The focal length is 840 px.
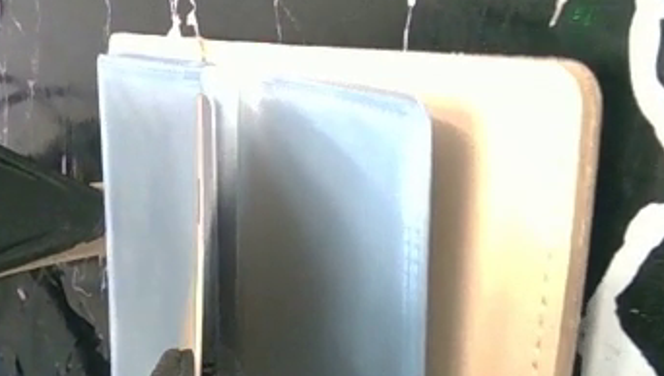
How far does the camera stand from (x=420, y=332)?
0.405 ft

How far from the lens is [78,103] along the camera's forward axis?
0.874 ft

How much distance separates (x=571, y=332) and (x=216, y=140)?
3.23 inches

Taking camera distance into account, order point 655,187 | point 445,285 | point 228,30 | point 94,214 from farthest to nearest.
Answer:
point 94,214 > point 228,30 > point 445,285 > point 655,187

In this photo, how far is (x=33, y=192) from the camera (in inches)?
8.94

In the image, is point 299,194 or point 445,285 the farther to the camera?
point 299,194

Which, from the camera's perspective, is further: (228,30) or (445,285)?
(228,30)

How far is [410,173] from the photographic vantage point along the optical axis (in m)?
0.122

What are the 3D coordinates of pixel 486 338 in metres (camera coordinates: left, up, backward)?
(-0.021, -0.021, -0.118)

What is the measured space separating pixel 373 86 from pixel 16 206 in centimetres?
13.1

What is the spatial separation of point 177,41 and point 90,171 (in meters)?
0.082

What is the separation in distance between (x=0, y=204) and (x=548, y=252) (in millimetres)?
164

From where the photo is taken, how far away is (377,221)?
0.130 meters

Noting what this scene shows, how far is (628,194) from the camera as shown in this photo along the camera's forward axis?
0.106m

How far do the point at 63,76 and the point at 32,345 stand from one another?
0.468 feet

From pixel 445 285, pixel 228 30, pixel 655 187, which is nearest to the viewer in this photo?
pixel 655 187

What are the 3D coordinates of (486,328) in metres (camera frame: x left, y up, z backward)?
(-0.021, -0.019, -0.118)

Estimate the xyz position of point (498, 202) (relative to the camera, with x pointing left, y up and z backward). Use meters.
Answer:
(-0.021, -0.002, -0.114)

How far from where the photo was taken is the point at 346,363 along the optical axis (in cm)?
13.9

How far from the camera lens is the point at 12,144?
0.344 m

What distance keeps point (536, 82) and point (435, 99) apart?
0.017 metres

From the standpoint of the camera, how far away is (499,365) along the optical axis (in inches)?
4.60
